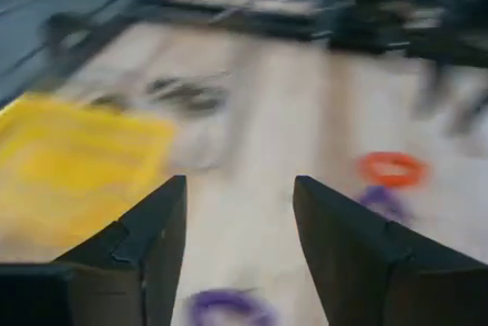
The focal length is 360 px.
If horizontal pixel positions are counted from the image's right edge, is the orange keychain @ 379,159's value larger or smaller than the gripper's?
smaller
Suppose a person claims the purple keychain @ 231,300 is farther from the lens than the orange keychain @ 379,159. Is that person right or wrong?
wrong
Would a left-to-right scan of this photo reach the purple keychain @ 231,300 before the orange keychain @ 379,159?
yes
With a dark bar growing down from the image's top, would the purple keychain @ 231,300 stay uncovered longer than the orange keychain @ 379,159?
yes
